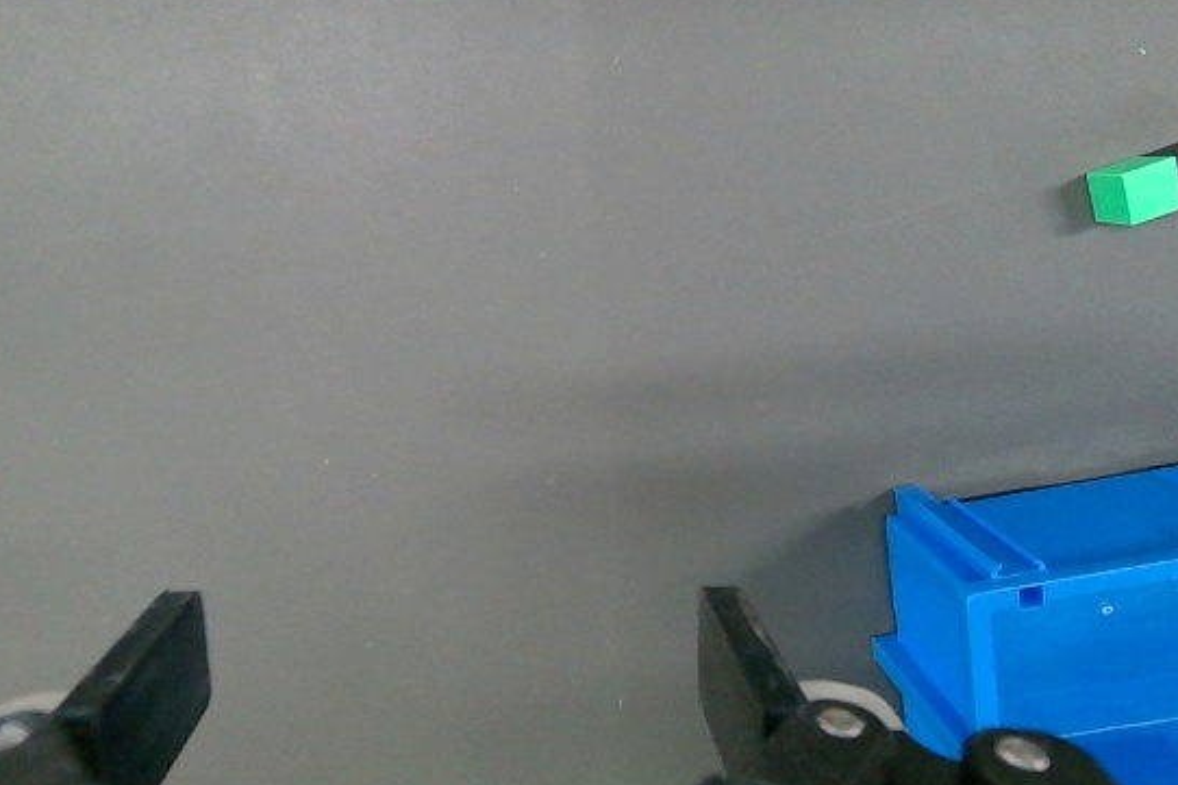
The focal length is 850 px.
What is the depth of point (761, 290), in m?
0.579
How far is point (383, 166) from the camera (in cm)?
56.4
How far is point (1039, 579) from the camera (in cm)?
45.9
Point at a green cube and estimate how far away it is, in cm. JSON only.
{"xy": [1133, 192], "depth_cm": 53.1}
